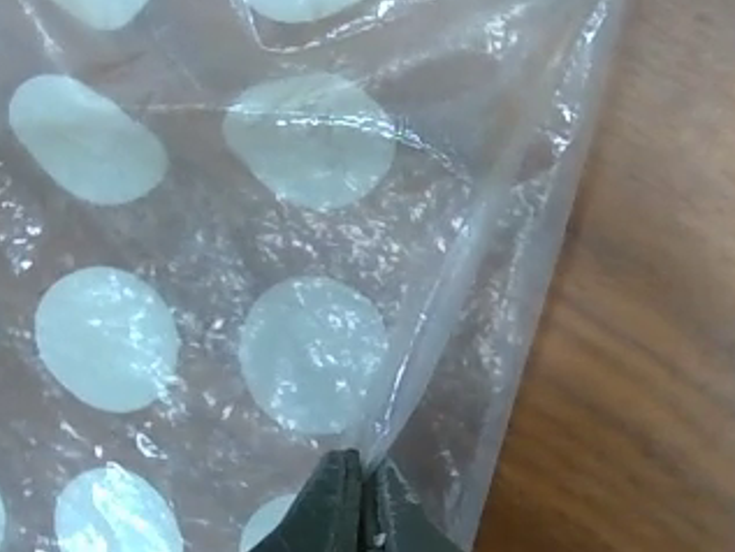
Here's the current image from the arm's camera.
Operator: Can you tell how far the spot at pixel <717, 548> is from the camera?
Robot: The scene depth at the spot at pixel <717, 548> is 151 mm.
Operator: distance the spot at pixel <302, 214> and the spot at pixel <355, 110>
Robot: The distance separating the spot at pixel <302, 214> and the spot at pixel <355, 110> is roughly 20 mm.
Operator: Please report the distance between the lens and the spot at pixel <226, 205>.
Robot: In camera coordinates, the spot at pixel <226, 205> has a depth of 165 mm.
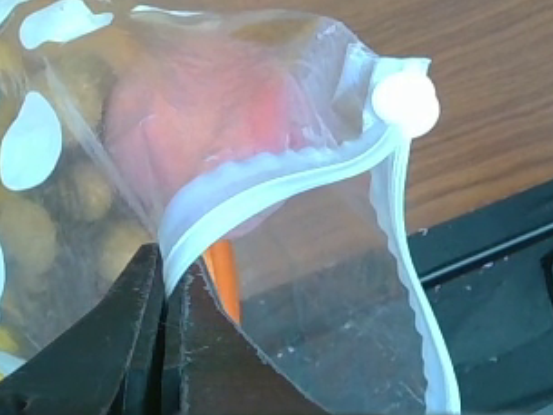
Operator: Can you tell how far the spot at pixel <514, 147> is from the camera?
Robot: The scene depth at the spot at pixel <514, 147> is 502 mm.
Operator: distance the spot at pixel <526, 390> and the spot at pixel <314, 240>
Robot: The distance separating the spot at pixel <526, 390> and the spot at pixel <314, 240> is roughly 201 mm.
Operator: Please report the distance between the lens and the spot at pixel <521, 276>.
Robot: In camera coordinates, the spot at pixel <521, 276> has a depth of 507 mm.
